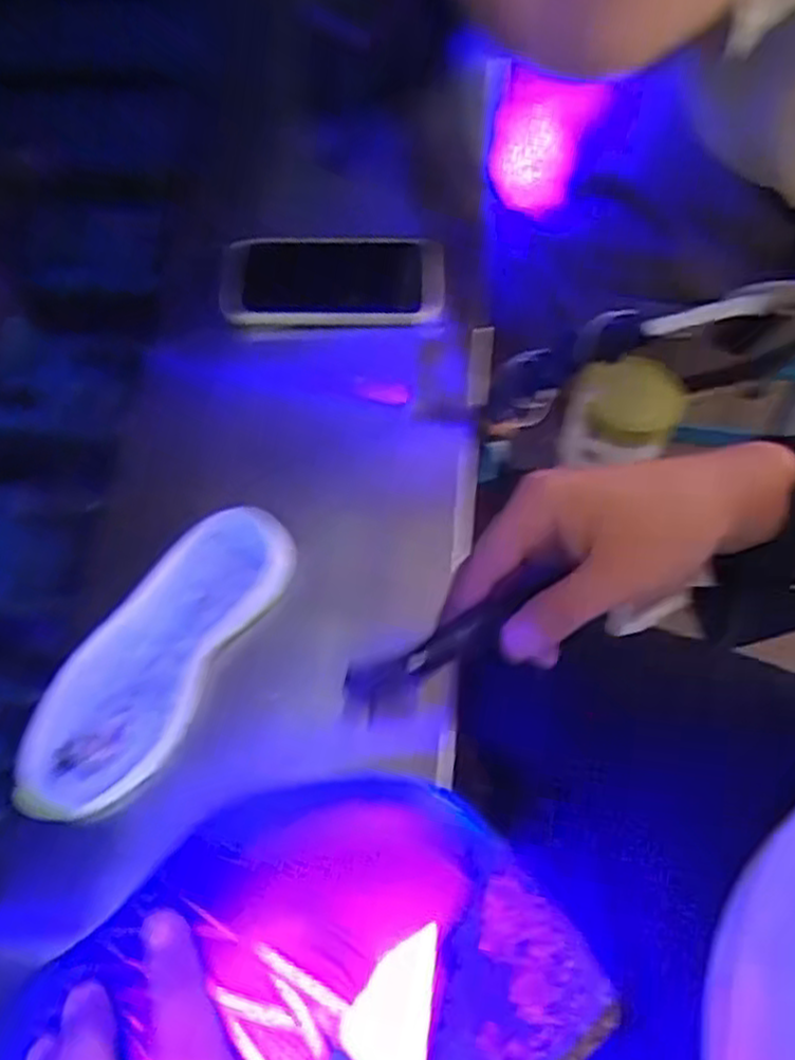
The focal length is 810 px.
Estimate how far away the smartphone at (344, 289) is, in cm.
59.9
